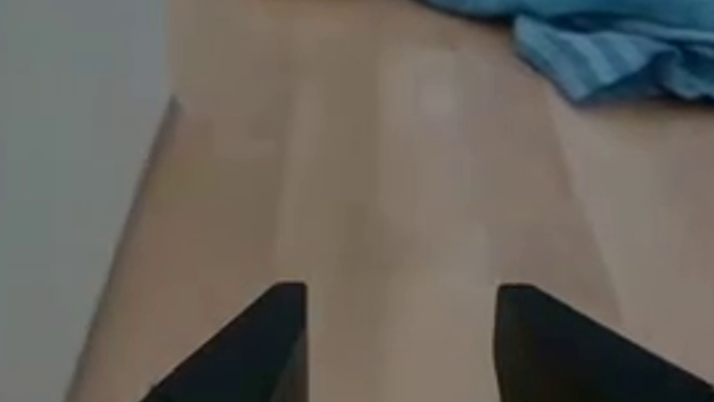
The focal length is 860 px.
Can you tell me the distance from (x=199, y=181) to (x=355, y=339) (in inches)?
4.53

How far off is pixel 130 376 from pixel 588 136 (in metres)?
0.245

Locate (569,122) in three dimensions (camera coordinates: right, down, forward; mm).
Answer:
(104, -39, 423)

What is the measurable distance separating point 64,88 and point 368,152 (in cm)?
16.7

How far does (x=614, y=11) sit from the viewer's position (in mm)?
470

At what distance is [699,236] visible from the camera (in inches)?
13.88

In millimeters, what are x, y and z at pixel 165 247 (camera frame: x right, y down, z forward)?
(-76, 18, 335)

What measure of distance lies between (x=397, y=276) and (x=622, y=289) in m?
0.084

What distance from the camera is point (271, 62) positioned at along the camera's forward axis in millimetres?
467

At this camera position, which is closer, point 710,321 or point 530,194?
point 710,321

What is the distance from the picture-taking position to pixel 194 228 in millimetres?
345

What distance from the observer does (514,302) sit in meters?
0.101

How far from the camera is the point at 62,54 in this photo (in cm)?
25.8

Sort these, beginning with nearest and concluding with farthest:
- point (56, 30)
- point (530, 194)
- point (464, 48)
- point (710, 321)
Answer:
point (56, 30) < point (710, 321) < point (530, 194) < point (464, 48)

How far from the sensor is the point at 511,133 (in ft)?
1.359

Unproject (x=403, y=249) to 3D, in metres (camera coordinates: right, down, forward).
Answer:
(0.018, 0.019, 0.339)

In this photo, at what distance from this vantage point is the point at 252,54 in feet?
1.562

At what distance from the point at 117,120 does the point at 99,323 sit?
0.260 ft

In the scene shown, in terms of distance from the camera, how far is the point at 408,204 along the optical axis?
36.4 centimetres

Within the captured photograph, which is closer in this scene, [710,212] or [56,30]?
[56,30]

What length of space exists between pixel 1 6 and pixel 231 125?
0.204m

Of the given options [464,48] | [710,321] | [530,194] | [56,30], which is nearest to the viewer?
[56,30]
